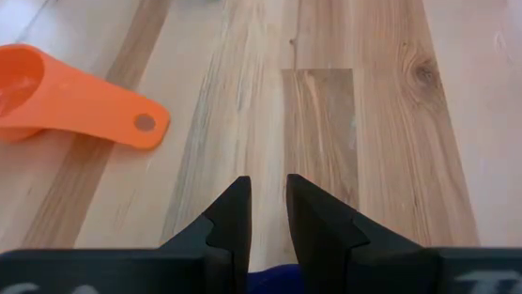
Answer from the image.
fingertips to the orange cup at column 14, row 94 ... 18.6 centimetres
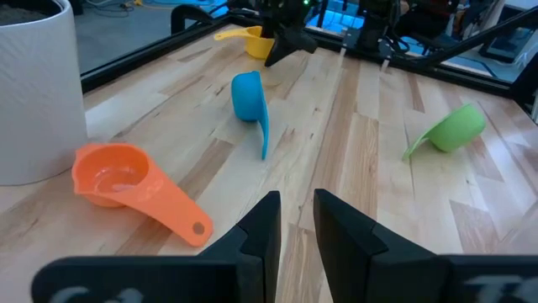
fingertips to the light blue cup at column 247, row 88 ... 26.0 centimetres
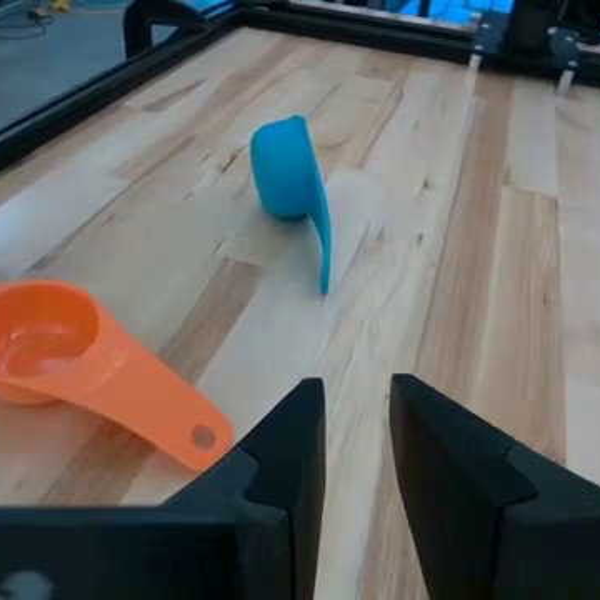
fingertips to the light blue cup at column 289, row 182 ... 25.5 centimetres
